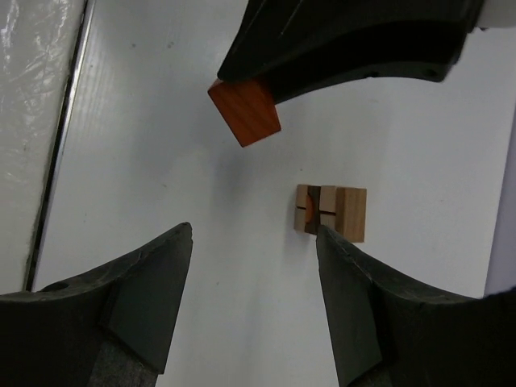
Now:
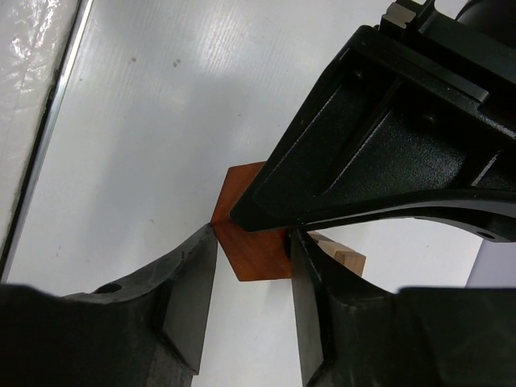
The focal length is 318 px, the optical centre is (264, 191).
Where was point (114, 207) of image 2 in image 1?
[130, 175]
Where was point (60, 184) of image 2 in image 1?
[81, 156]
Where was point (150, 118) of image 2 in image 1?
[153, 94]
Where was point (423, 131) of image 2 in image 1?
out of view
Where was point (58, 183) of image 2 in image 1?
[80, 156]
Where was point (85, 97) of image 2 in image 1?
[96, 80]
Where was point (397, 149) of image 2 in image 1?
out of view
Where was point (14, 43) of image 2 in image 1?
[36, 40]
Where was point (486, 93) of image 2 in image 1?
out of view
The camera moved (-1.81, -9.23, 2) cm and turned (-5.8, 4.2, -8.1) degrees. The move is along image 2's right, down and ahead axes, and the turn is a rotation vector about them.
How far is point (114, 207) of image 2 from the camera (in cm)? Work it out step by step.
In image 1: (130, 175)
Lens distortion: small
Corrected for the turn = (130, 175) rotated by (5.8, -4.2, 8.1) degrees = (106, 120)
Parallax in y = 120 - 207 = -87 px
Pixels from centre = 120 - 191 = -71 px
Depth = (focal length * move down - pixels from centre * move ahead) / parallax = (318 * (-9.23) - (-71) * 2) / (-87) = (-2935.14 - (-142)) / (-87) = -2793.14 / (-87) = 32.1 cm
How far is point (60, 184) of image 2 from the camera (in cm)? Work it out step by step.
In image 1: (81, 156)
Lens distortion: small
Corrected for the turn = (81, 156) rotated by (5.8, -4.2, 8.1) degrees = (54, 91)
Parallax in y = 91 - 184 = -93 px
Pixels from centre = 91 - 191 = -100 px
Depth = (focal length * move down - pixels from centre * move ahead) / parallax = (318 * (-9.23) - (-100) * 2) / (-93) = (-2935.14 - (-200)) / (-93) = -2735.14 / (-93) = 29.4 cm
